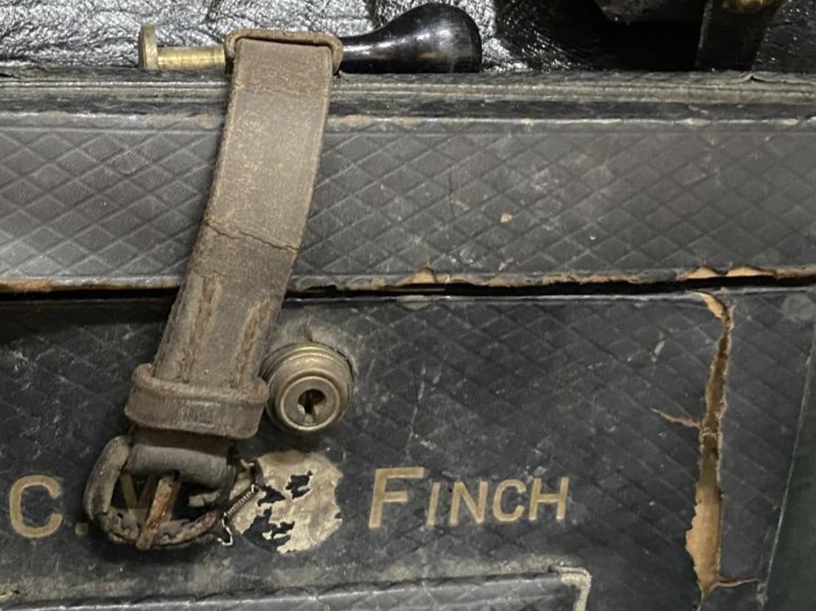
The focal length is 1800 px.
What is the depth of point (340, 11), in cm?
41.8
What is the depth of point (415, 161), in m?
0.33
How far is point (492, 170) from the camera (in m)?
0.33
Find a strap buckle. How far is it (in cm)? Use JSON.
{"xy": [161, 499], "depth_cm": 32.4}
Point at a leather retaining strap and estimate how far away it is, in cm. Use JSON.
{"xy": [226, 291], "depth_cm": 31.5}
